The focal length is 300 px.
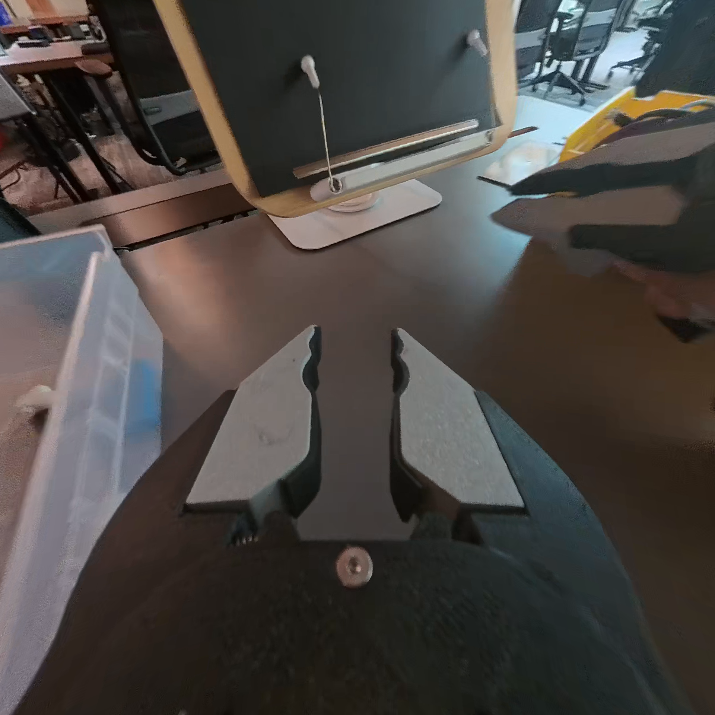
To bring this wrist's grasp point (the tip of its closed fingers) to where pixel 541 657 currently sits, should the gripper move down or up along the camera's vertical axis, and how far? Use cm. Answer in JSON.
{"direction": "down", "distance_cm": 5.5}

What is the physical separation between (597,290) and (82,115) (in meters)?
4.24

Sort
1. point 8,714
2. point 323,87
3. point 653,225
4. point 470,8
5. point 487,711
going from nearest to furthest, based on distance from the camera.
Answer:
1. point 487,711
2. point 8,714
3. point 653,225
4. point 323,87
5. point 470,8

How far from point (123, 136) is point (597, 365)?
4.08 m

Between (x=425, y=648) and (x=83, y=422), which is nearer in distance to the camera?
(x=425, y=648)

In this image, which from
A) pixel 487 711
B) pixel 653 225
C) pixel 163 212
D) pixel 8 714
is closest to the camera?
pixel 487 711

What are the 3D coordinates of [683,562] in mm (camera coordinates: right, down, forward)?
(184, 116, 170)

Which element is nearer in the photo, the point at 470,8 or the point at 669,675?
the point at 669,675

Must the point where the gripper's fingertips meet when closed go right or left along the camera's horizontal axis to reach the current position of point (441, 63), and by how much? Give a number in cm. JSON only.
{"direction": "right", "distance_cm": 8.2}

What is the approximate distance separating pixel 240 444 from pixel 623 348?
0.32 metres

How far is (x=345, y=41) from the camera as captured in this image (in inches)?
9.81

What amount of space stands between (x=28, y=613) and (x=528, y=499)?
152mm

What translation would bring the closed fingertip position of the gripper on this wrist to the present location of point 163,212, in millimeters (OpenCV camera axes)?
(-277, -193, 276)

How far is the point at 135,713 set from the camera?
0.04m

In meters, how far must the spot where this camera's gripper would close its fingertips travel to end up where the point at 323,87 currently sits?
0.23

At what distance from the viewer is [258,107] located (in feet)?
0.77

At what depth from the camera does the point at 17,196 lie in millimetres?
2075

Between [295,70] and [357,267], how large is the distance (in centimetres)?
16.9

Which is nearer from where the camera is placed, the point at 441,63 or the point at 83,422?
the point at 83,422

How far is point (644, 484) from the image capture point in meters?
0.20

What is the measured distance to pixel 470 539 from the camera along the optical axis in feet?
0.20

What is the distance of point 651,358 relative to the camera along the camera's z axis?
0.25 meters

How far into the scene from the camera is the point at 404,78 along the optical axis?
0.28 meters

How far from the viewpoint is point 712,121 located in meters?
0.14

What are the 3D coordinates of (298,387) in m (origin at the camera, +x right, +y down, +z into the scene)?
(-0.019, 0.009, 0.095)

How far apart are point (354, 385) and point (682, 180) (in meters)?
0.22

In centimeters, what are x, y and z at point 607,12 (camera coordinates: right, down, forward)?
(209.4, -289.7, 251.6)
